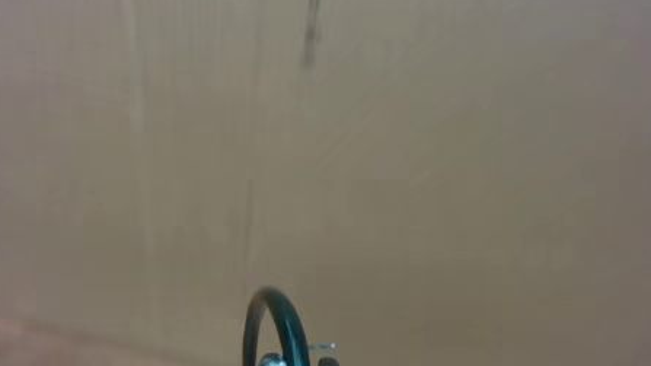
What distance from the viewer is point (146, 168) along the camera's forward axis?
568mm

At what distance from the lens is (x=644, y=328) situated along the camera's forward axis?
0.544 m

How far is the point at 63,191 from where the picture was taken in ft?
2.003

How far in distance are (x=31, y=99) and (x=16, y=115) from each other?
0.036 m

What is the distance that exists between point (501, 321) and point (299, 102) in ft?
1.188

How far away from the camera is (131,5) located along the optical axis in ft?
1.556

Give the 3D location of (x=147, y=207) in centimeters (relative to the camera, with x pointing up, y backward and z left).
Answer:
(-3.2, -59.7, 22.8)

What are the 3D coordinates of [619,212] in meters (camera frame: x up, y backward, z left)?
(-0.030, -0.482, -0.297)

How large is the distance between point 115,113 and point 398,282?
39.0 centimetres

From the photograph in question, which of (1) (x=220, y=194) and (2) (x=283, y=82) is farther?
(1) (x=220, y=194)

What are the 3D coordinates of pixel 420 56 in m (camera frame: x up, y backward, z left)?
(0.117, -0.447, -0.087)

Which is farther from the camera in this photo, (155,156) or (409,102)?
(155,156)

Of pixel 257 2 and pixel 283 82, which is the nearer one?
pixel 257 2

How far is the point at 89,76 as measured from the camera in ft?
1.713

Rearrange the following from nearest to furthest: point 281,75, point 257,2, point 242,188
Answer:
point 257,2
point 281,75
point 242,188

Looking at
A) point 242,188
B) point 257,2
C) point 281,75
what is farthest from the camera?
point 242,188

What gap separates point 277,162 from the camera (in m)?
0.532

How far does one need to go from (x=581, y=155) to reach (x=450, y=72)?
0.152 meters

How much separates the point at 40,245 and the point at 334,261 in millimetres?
434

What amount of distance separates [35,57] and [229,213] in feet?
0.912

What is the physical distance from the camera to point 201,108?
0.517 metres

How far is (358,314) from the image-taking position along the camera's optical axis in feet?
2.027

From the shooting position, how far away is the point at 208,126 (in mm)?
525
